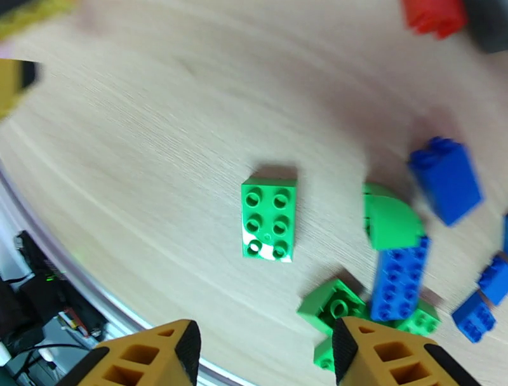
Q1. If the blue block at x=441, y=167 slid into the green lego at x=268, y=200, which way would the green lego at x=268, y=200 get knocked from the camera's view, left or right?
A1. left

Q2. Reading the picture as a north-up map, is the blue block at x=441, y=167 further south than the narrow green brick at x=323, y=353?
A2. no

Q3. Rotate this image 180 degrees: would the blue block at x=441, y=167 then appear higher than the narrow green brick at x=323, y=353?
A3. no

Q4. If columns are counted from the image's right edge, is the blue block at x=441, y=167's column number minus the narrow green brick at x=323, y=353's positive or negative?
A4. negative

